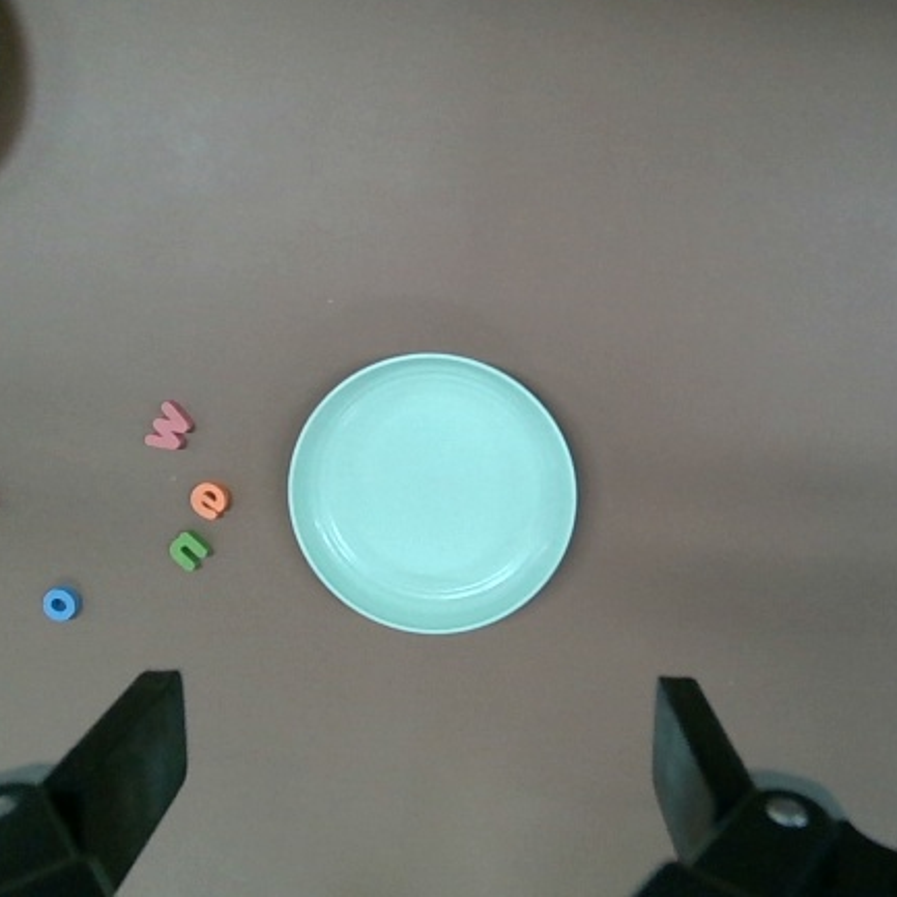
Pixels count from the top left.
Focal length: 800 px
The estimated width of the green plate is 199 mm.
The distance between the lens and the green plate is 572 mm.
